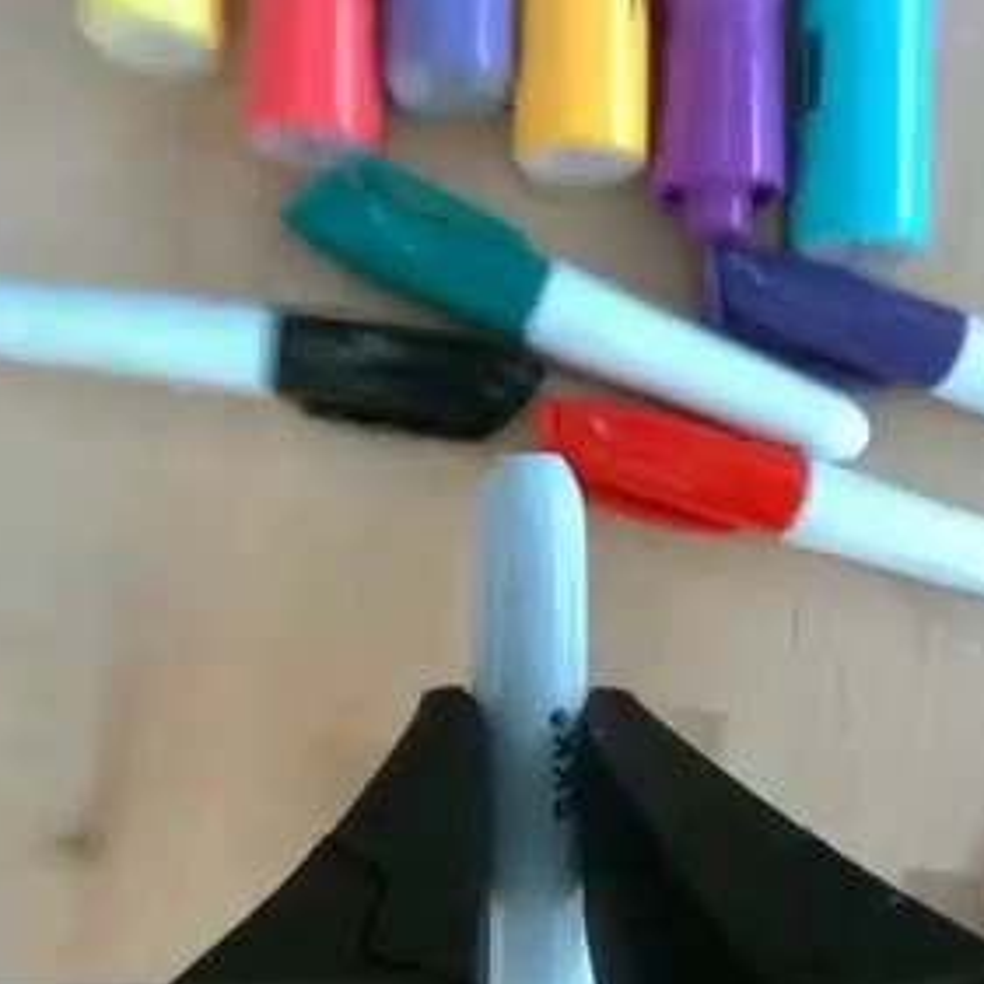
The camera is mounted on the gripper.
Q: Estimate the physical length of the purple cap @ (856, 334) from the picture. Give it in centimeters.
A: approx. 3.6 centimeters
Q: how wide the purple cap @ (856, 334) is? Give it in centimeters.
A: approx. 1.5 centimeters
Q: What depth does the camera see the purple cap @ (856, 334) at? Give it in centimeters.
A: approx. 15.9 centimeters
